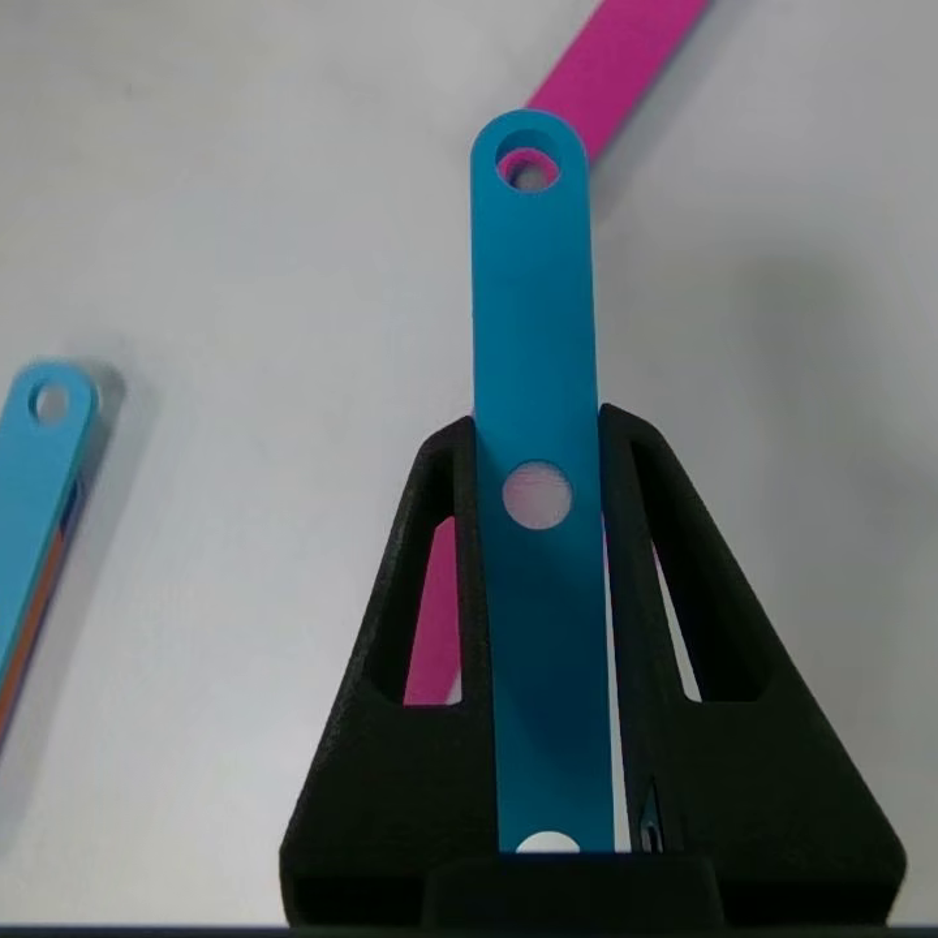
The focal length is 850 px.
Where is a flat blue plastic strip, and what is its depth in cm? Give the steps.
Position in the image: (534, 392)
Edge pixels: (520, 109), (561, 831)
Size in the image = √((561 − 520)² + (831 − 109)²) = 723 px
Physical size ≈ 10.5 cm
Depth = focal length × physical size / size in the image = 850 × 10.5 / 723 = 12.3 cm
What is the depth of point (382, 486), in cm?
19.6
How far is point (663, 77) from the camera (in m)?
0.204
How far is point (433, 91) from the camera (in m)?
0.207
